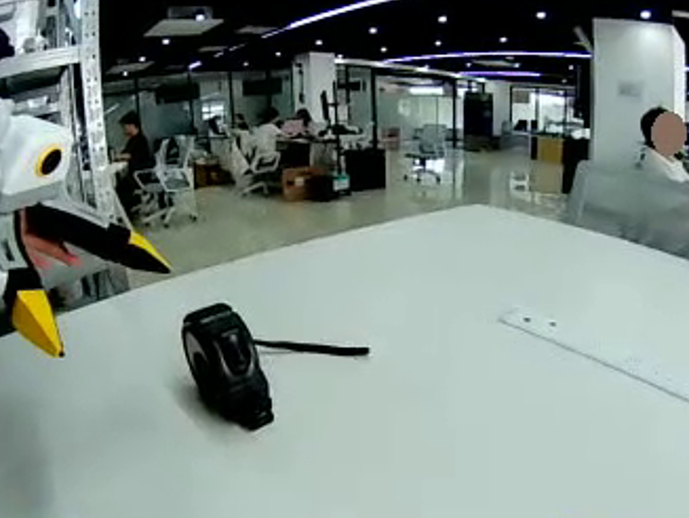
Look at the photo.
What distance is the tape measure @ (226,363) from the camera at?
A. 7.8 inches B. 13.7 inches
B. 13.7 inches
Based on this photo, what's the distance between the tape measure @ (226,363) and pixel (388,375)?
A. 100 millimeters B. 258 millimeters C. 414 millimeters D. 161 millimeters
D. 161 millimeters
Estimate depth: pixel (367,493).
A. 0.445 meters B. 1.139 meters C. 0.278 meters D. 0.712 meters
C. 0.278 meters
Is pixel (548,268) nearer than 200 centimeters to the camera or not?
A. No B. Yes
B. Yes
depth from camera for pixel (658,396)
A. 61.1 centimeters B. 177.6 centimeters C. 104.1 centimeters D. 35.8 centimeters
D. 35.8 centimeters
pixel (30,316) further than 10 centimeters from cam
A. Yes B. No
A. Yes
